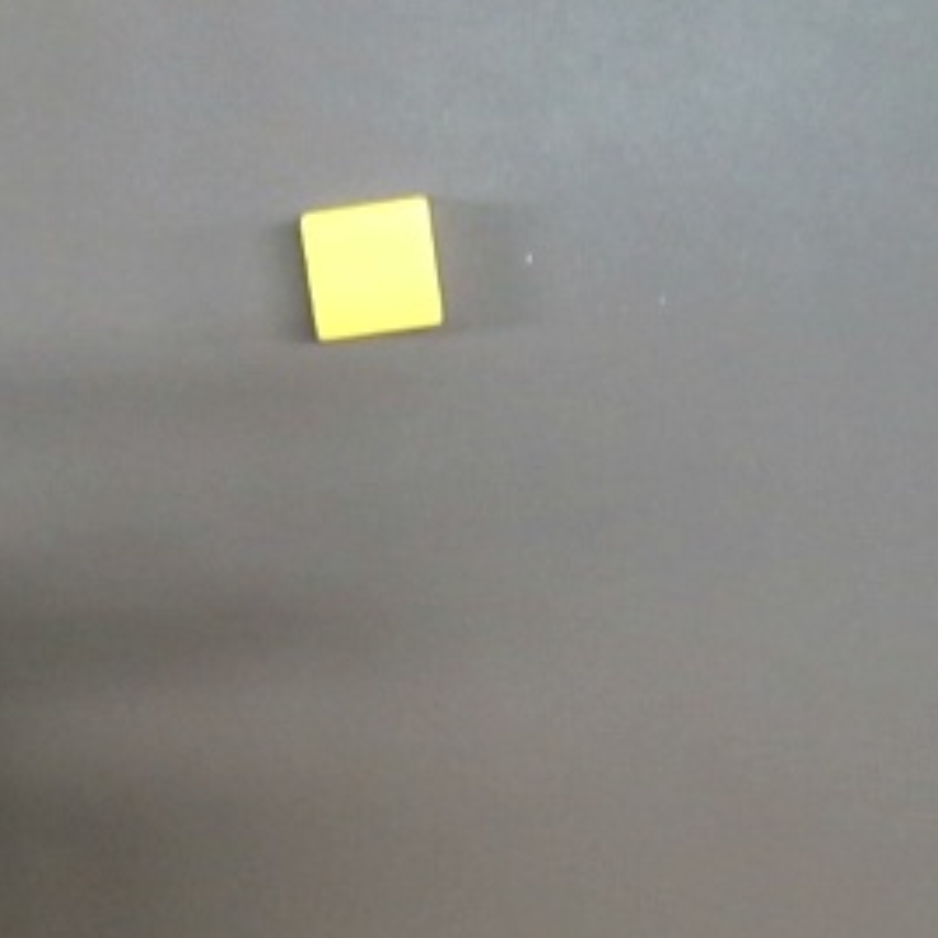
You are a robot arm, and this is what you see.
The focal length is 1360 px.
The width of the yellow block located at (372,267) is 49 mm.
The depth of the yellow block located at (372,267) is 532 mm.
